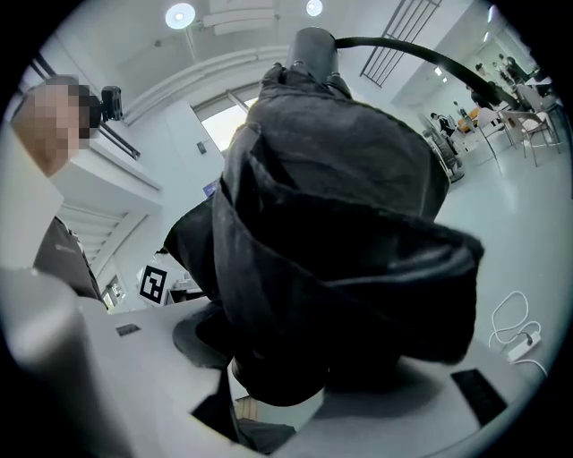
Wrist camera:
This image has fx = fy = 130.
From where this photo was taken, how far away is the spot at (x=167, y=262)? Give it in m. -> 1.03 meters
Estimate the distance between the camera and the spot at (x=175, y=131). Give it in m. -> 1.62 meters
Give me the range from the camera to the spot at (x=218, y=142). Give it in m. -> 1.83 meters
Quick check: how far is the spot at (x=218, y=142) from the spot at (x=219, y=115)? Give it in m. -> 0.72 meters
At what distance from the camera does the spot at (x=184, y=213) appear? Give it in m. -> 1.45 meters
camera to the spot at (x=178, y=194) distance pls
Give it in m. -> 1.48 meters
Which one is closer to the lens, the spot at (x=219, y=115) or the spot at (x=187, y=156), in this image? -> The spot at (x=187, y=156)
